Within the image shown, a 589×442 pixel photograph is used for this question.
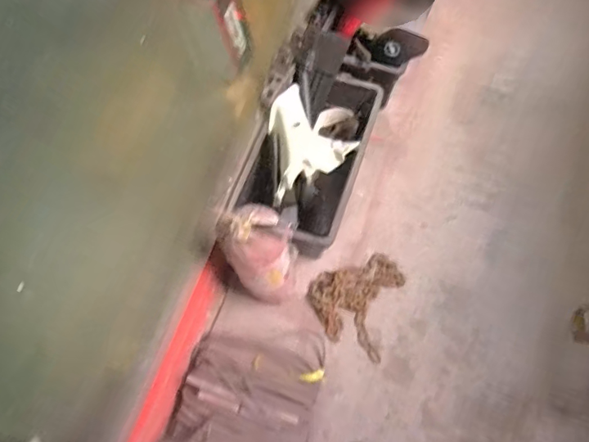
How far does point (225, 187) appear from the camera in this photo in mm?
1271

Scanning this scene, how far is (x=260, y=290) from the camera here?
1.285 meters

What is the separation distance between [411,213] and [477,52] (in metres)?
0.696

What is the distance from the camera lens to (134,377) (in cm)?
103.4

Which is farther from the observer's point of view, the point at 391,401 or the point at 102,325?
the point at 391,401

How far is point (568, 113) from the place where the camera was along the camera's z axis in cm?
157.3

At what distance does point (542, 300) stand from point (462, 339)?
0.855 feet

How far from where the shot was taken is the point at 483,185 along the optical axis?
4.839ft

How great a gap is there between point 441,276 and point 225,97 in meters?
0.817

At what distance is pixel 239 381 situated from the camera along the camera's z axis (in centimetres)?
112.2

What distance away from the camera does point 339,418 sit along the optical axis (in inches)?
47.17

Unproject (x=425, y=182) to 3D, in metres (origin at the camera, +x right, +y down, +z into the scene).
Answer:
(0.432, -0.125, 1.512)

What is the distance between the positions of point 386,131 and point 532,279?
66.8 cm

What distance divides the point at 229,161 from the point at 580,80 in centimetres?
127.8

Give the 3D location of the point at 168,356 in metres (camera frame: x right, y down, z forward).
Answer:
(-0.312, 0.335, 1.136)

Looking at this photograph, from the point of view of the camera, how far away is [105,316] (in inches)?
42.41

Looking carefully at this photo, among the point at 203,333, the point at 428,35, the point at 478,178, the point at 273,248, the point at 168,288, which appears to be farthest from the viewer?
the point at 428,35

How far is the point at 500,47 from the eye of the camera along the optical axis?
1.701m

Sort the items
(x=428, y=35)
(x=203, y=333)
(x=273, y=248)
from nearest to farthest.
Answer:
(x=273, y=248), (x=203, y=333), (x=428, y=35)

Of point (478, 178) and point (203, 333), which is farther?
point (478, 178)

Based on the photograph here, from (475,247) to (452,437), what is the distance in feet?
1.766

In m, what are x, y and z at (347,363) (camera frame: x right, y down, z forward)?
(0.147, 0.395, 1.280)

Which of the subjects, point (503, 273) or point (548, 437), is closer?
point (548, 437)
